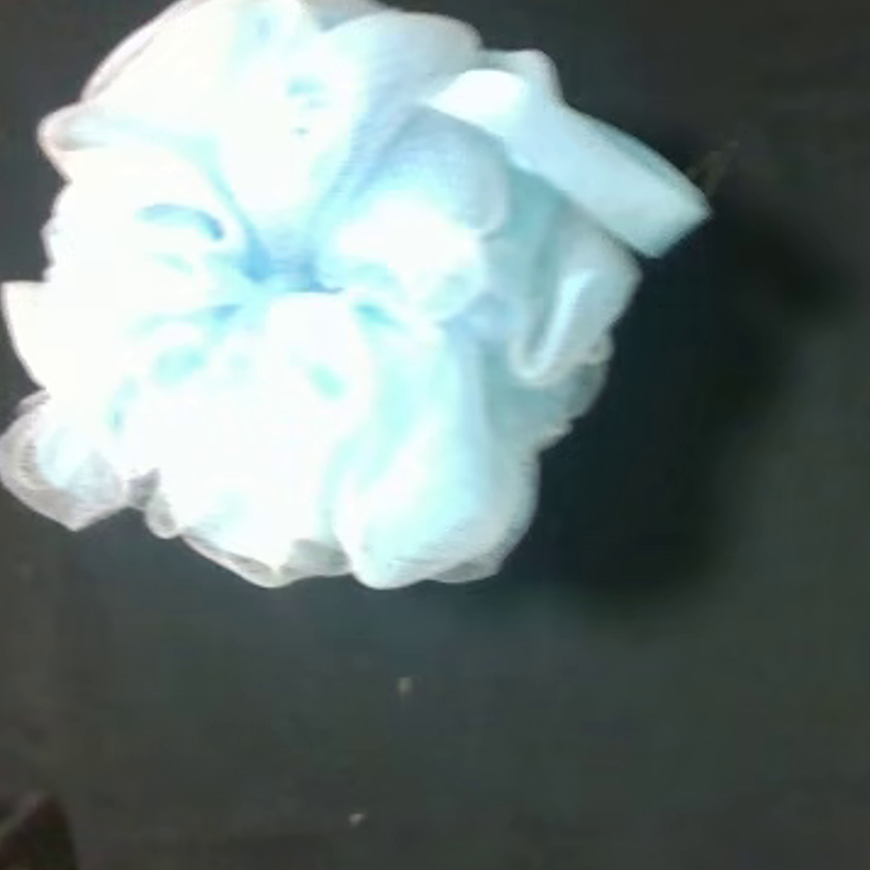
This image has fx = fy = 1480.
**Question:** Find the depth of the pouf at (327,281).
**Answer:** 32.2 centimeters.

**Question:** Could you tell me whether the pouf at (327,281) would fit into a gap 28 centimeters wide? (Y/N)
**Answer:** Y.

